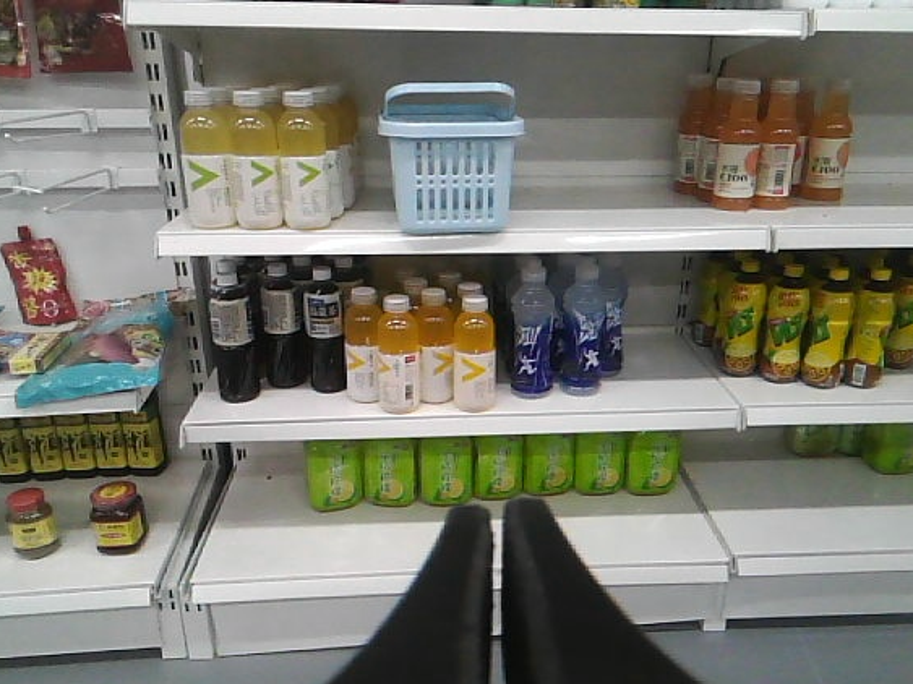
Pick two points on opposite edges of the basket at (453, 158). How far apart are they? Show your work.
Actual size ≈ 16.5 cm
Endpoints: (391, 158), (513, 158)
Size in pixels = 513 - 391 = 122 px
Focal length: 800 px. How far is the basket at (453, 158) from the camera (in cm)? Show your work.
Distance = focal length * actual size / size in pixels = 800 * 16.5 / 122 = 108.2 cm
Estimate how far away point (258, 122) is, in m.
1.088
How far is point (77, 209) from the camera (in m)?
1.416
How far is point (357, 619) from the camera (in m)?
1.345
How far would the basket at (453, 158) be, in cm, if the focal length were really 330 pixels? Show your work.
Distance = focal length * actual size / size in pixels = 330 * 16.5 / 122 = 44.6 cm
